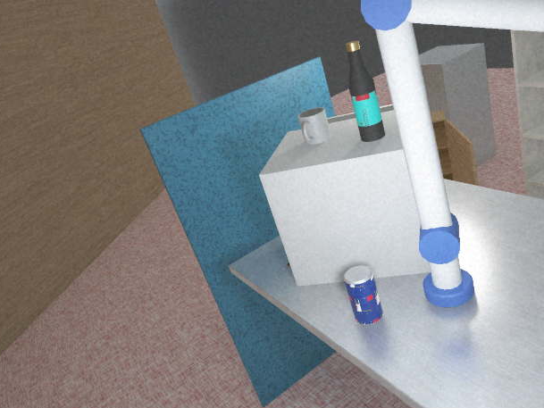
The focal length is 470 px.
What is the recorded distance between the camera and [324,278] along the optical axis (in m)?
1.247

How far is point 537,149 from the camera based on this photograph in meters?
2.505

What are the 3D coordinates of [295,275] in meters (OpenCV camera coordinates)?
(0.063, 0.192, 1.271)

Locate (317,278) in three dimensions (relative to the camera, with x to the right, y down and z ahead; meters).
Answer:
(0.121, 0.197, 1.252)

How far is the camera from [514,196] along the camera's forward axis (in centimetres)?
133.7

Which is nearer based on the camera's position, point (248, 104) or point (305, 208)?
point (305, 208)

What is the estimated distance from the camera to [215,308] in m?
2.903

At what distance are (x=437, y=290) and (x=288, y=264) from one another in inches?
18.65

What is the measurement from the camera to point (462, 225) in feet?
4.237

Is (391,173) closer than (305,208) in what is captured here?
Yes

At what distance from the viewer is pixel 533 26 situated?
0.744 m

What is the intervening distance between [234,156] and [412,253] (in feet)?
2.770

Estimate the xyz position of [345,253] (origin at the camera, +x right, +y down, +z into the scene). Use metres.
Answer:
(0.186, 0.127, 1.193)

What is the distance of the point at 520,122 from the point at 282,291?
181.2 centimetres

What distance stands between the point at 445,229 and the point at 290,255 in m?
0.428

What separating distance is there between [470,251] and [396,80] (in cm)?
55.4

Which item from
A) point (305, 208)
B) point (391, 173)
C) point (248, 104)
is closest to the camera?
point (391, 173)

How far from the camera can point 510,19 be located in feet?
2.441

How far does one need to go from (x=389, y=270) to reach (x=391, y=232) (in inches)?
4.40

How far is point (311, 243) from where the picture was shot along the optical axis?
1.204 m

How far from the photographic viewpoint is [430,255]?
3.226ft

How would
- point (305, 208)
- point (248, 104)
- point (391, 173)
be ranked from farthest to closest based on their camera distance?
1. point (248, 104)
2. point (305, 208)
3. point (391, 173)

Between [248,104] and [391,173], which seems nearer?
[391,173]
